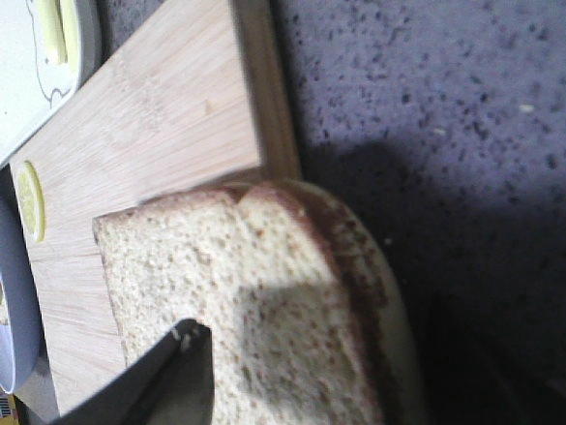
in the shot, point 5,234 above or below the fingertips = above
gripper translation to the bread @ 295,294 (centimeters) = 0.6 left, 1.4 up, 0.2 forward
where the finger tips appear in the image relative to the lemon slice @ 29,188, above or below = below
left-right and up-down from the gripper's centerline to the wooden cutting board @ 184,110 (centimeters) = 4.8 left, 4.7 up
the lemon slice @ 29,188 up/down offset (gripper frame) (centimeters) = 2.4 down
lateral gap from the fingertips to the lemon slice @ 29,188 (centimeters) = 19.4 left
